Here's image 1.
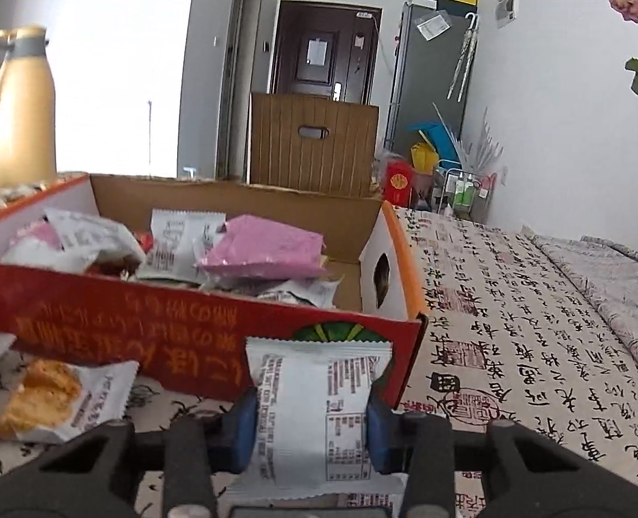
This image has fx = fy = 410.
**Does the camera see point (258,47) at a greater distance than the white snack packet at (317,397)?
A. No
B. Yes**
B.

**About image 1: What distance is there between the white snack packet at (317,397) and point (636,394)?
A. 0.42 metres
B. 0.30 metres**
B.

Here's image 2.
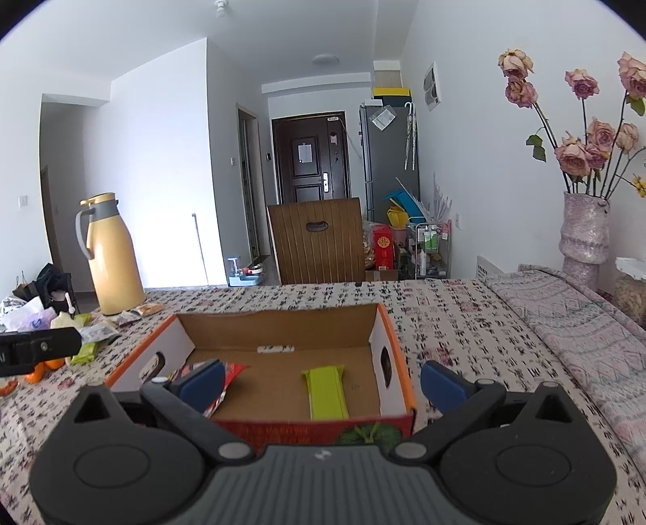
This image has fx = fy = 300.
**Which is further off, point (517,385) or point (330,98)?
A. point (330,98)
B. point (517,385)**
A.

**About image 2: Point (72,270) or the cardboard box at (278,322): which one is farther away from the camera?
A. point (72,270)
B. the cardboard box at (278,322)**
A.

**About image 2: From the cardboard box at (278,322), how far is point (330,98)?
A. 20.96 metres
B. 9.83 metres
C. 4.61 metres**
C.

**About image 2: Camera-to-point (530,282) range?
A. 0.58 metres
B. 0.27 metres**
A.

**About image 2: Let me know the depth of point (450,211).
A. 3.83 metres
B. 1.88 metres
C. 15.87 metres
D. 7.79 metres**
B.

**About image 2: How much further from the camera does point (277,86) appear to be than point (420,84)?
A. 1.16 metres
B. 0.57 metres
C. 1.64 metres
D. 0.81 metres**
C.

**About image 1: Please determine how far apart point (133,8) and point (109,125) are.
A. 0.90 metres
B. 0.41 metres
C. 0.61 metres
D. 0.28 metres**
A.

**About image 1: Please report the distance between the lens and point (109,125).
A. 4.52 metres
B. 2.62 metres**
B.

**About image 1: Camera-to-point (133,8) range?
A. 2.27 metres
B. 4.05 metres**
A.

